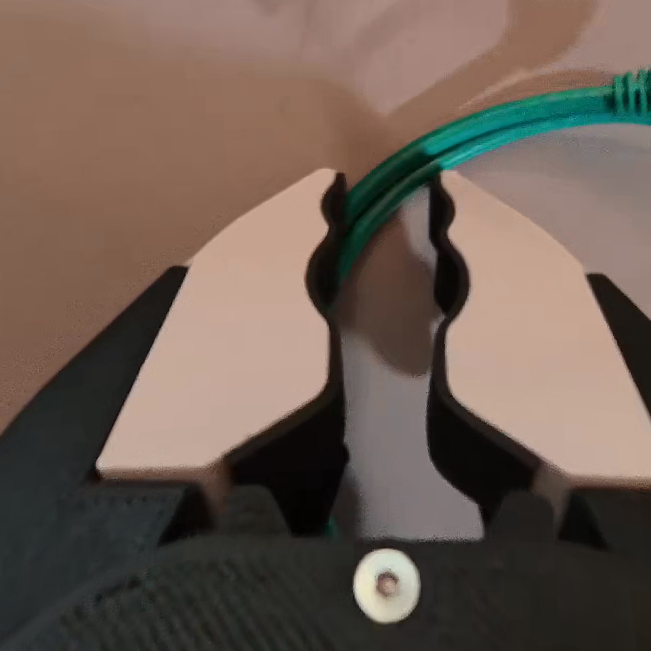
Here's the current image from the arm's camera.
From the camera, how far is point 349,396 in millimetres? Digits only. 154
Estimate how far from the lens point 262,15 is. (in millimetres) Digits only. 139
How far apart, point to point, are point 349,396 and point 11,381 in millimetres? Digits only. 87
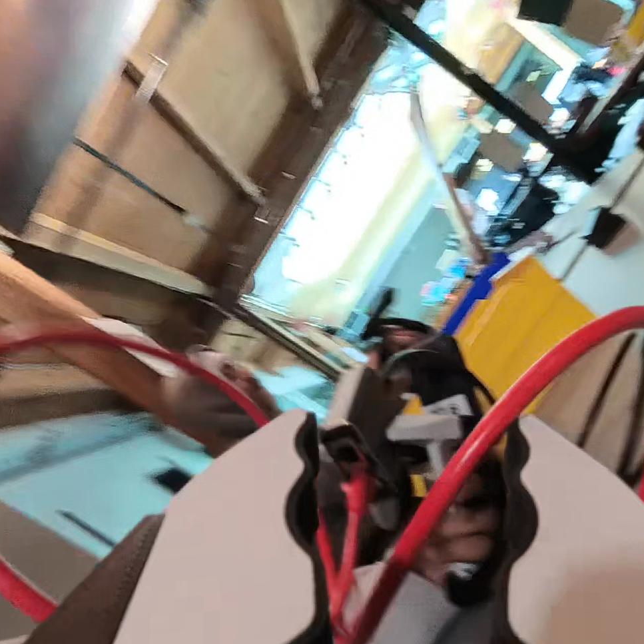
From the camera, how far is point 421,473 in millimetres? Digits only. 372
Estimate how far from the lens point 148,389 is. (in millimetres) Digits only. 2376
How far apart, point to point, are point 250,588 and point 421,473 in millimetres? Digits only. 317
